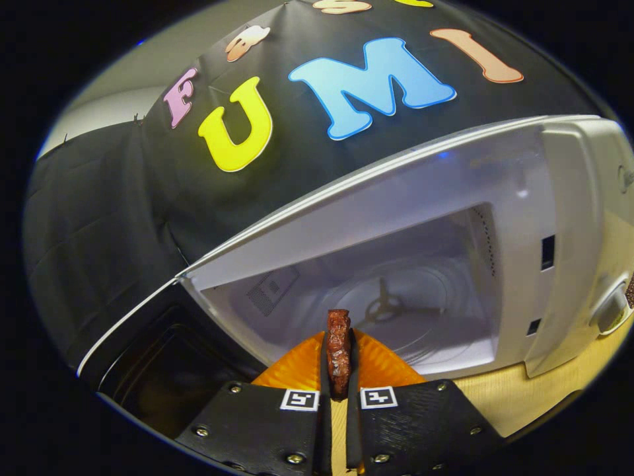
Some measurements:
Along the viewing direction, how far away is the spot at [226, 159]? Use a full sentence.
In this image, the depth of the spot at [226, 159] is roughly 60.0 centimetres.
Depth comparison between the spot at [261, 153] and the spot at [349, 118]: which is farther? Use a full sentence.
Comparing the spot at [349, 118] and the spot at [261, 153], the more distant object is the spot at [261, 153].
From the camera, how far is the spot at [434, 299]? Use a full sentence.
The picture puts the spot at [434, 299] at a depth of 22.2 centimetres.
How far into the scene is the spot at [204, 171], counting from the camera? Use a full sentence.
In camera coordinates, the spot at [204, 171] has a depth of 65.1 centimetres.
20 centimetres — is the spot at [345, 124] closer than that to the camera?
No.
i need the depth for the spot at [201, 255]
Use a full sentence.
The camera depth at the spot at [201, 255] is 79.6 centimetres.
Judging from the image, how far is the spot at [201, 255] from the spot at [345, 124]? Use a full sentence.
distance from the spot at [201, 255] to the spot at [345, 124] is roughly 74.6 centimetres
